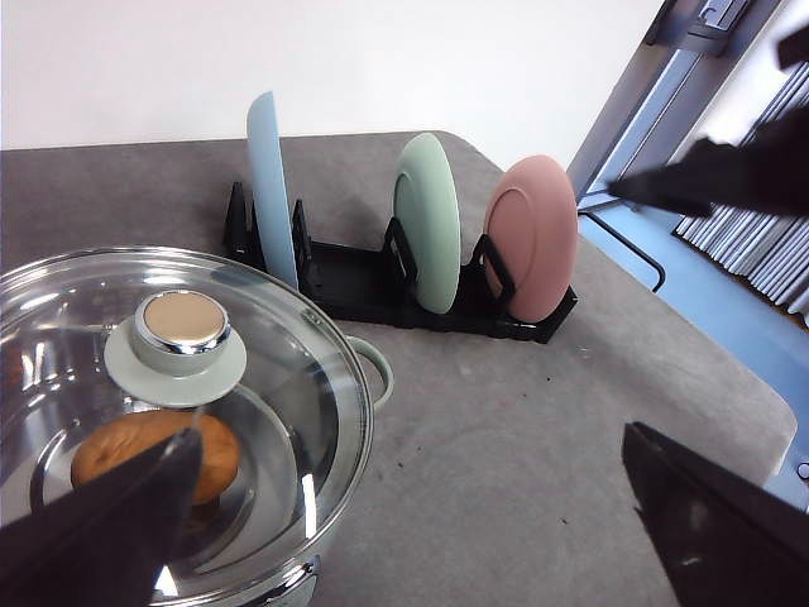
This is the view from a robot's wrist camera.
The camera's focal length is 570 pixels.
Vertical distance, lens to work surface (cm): 41.3
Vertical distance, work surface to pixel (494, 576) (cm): 0.0
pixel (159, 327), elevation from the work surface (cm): 18.8
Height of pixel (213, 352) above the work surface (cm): 18.4
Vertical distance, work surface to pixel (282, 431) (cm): 4.6
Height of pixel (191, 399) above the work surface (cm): 16.3
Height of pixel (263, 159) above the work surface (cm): 16.7
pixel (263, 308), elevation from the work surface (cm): 12.3
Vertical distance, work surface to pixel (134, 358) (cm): 16.8
